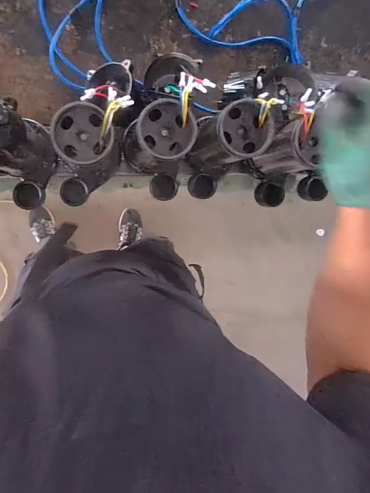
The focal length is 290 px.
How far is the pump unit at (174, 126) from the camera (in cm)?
53.7
